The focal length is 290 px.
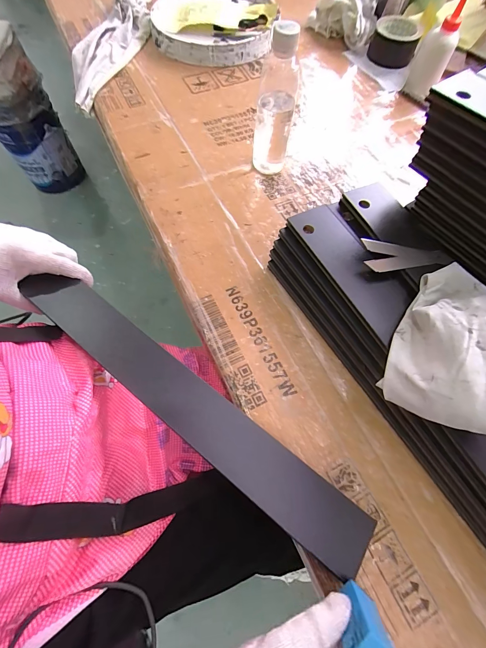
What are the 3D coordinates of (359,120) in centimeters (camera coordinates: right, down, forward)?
(22.0, -38.4, 54.6)

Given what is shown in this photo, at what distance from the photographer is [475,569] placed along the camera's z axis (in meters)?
0.27

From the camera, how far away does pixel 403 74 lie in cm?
57.1

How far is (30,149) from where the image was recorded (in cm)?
116.7

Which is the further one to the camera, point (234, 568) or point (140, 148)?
point (140, 148)

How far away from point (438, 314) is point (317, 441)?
17.9 centimetres

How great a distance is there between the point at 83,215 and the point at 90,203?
0.223 ft

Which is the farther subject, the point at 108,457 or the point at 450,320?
the point at 108,457

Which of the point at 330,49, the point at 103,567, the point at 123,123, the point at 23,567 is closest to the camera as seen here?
the point at 23,567

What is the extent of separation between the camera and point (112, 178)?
146.6 cm

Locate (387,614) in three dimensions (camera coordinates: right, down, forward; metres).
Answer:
(0.131, 0.264, 0.263)

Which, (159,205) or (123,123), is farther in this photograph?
(123,123)

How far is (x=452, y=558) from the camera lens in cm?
27.8

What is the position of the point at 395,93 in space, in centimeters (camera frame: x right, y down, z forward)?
(30.0, -45.1, 56.7)

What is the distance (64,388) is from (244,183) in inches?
15.56

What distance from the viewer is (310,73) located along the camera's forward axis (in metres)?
0.60

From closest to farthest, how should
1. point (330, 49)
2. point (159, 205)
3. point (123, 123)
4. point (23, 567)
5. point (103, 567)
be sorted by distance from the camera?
point (23, 567) → point (103, 567) → point (159, 205) → point (123, 123) → point (330, 49)

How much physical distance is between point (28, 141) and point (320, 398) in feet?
4.82

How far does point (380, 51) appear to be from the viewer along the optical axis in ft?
1.93

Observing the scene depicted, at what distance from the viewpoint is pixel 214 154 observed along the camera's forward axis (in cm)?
49.9

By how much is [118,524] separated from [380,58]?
90.6cm

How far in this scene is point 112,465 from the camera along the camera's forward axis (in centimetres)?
35.2

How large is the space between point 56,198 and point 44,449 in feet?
4.88
